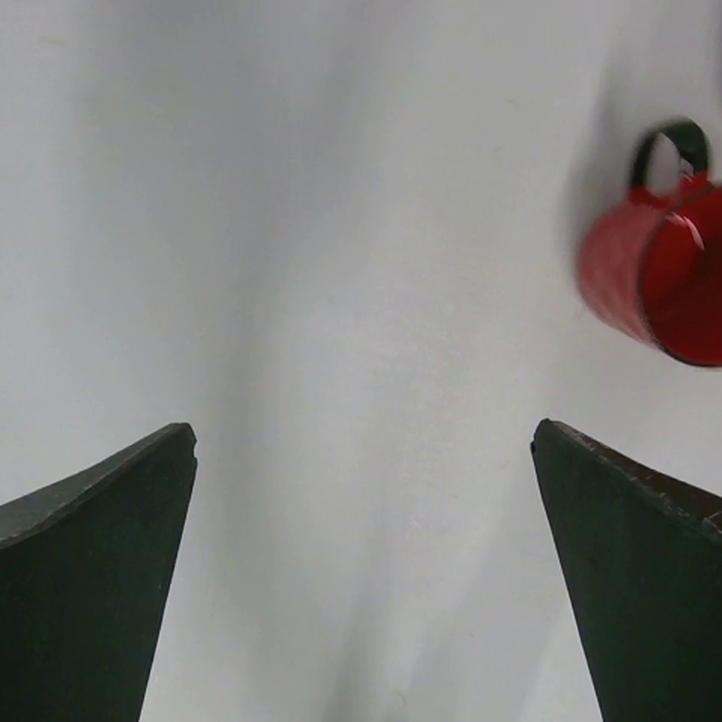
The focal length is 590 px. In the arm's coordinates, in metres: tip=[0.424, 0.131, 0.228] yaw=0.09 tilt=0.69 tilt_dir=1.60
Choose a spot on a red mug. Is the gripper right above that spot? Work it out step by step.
Red mug: at (700, 271)
Spot straight below the gripper: (351, 323)
Gap right in the image ≈ 0.205 m
Gap up in the image ≈ 0.030 m
Image right, in the arm's axes = (cos(yaw), sin(yaw)) = (cos(0.09), sin(0.09)) = (0.996, 0.090)
Image up, in the arm's axes = (-sin(yaw), cos(yaw)) = (-0.090, 0.996)
Move = gap right * image right + gap up * image up = 0.205 * (0.996, 0.090) + 0.030 * (-0.090, 0.996) = (0.201, 0.048) m
New position = tip + move = (0.424, 0.131) + (0.201, 0.048) = (0.625, 0.179) m
Length of the move = sqrt(0.201^2 + 0.048^2) = 0.207 m
Lined up (within 0.02 m)? 0.207 >= 0.02, so no
